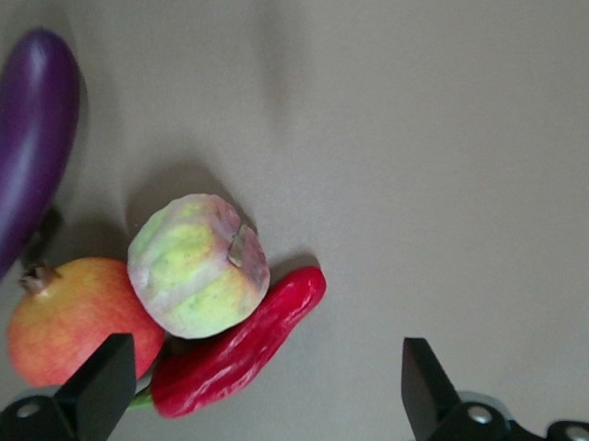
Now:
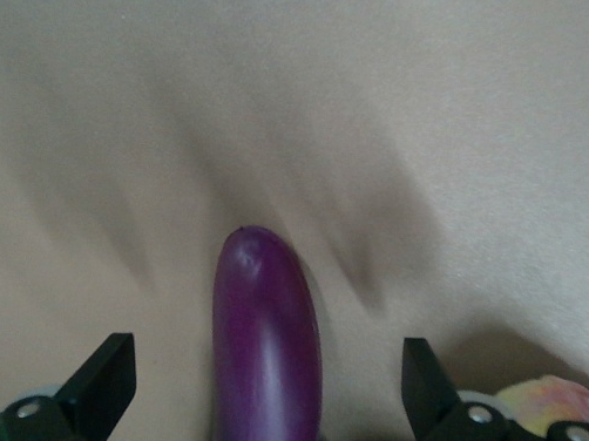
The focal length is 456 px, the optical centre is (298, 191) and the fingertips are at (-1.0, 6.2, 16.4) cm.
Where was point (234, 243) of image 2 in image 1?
[30, 38]
